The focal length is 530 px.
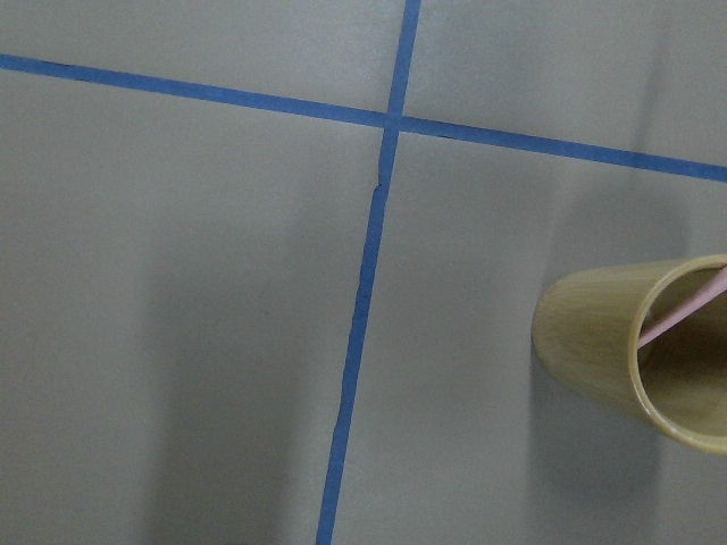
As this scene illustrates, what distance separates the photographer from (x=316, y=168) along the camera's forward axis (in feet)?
1.15

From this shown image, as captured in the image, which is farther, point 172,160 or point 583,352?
point 172,160

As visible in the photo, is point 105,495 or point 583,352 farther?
point 105,495

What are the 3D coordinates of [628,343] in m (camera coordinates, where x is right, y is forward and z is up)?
(0.111, 0.221, -0.031)

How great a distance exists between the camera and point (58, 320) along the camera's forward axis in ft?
1.15

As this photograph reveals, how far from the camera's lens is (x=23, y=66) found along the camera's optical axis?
0.35 meters

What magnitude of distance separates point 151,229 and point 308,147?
4.66 inches

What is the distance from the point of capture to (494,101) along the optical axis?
0.35 m

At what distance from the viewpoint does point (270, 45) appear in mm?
353

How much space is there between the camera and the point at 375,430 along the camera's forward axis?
13.62 inches

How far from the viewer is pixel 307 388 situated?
0.35 meters

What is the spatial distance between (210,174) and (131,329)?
0.12 m

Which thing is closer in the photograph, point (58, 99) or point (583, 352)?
point (583, 352)

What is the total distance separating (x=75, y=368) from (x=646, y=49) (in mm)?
437

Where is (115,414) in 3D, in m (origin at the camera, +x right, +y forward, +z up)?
(-0.165, 0.347, -0.096)

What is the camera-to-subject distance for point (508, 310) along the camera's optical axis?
1.140ft

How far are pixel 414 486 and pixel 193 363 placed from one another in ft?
0.55

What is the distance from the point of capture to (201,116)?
352 mm

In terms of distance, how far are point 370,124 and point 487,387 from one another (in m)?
0.19

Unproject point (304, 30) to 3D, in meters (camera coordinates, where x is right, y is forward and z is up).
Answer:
(-0.040, 0.354, 0.162)

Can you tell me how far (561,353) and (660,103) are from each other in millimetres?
188
